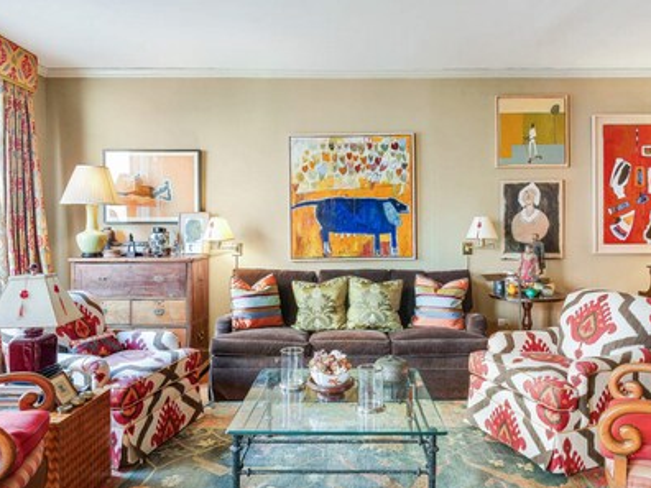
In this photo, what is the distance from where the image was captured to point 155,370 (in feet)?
9.80

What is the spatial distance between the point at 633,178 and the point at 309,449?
3952mm

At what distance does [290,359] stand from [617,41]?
364 centimetres

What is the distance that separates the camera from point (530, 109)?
457cm

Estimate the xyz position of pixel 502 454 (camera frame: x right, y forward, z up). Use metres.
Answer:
(1.03, 2.82, -1.22)

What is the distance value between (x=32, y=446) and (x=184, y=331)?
86.4 inches

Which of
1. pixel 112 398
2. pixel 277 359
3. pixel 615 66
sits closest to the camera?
pixel 112 398

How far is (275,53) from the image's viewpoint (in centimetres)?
422

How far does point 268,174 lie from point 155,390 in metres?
2.38

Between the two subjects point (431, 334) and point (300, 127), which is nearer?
point (431, 334)

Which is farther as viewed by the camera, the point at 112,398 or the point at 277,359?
the point at 277,359

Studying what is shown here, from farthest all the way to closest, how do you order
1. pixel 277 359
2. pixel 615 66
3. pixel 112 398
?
pixel 615 66 → pixel 277 359 → pixel 112 398

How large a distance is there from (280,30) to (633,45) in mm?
2937

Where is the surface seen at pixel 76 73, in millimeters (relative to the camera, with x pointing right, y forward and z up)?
(-2350, 4722, 1628)

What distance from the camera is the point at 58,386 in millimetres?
2349

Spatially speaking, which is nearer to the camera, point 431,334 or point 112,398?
point 112,398

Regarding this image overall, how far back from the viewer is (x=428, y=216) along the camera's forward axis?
4.66 meters

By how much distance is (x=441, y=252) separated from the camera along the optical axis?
4.67m

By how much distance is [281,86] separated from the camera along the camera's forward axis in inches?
184

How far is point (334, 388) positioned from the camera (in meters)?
2.63

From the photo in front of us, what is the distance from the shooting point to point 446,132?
4.63 m

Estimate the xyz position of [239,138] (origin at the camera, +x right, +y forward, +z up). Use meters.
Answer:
(-0.82, 4.73, 1.02)

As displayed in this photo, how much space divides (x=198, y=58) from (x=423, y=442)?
12.1ft
